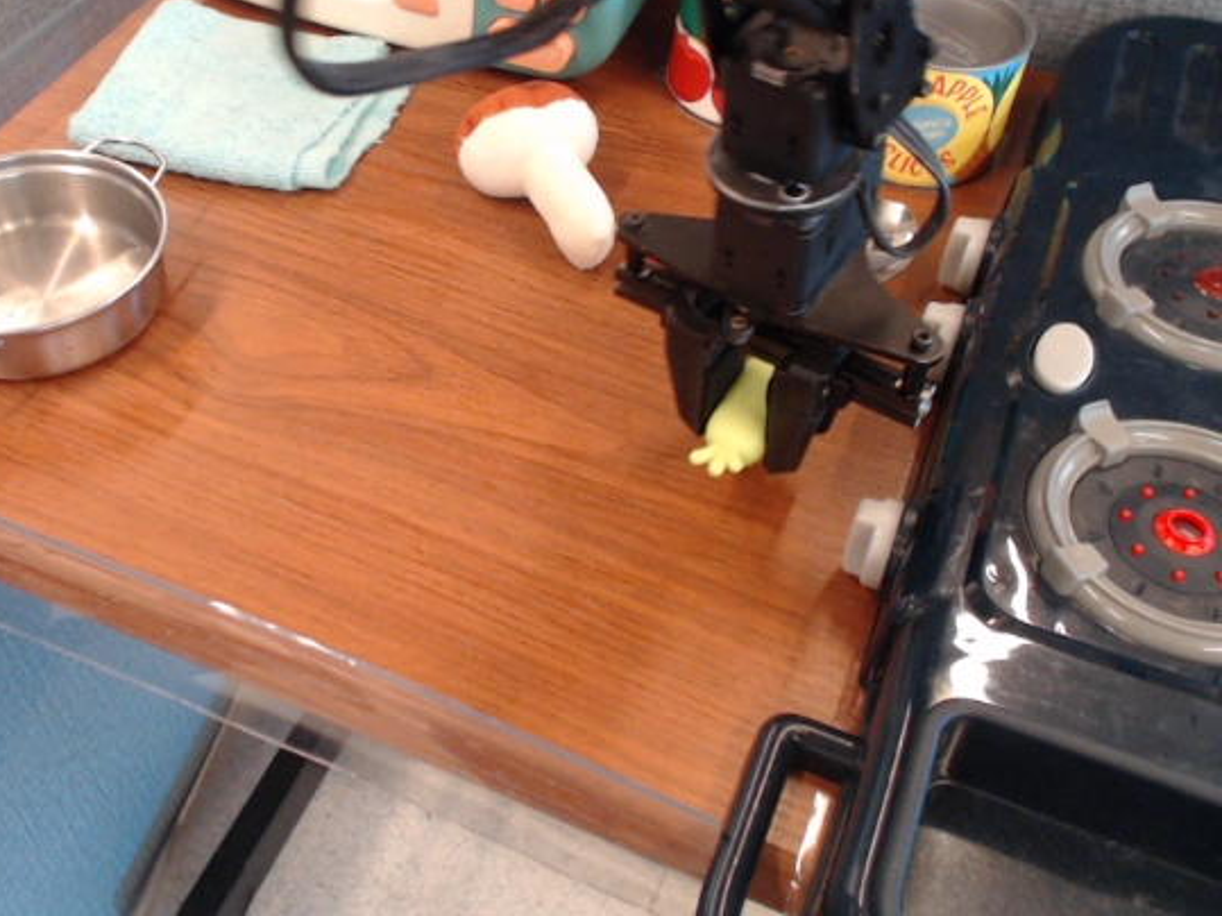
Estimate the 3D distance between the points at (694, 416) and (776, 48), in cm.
13.7
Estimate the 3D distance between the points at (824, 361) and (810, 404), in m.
0.014
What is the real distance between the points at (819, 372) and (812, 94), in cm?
9.2
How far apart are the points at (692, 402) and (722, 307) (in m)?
0.035
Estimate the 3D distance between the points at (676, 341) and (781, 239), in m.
0.061
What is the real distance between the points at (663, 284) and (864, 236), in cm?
6.1
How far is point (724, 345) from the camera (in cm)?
42.3
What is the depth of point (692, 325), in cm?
40.7
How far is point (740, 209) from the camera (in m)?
0.354
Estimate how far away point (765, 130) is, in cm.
34.3
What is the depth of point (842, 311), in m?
0.383
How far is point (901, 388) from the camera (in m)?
0.386
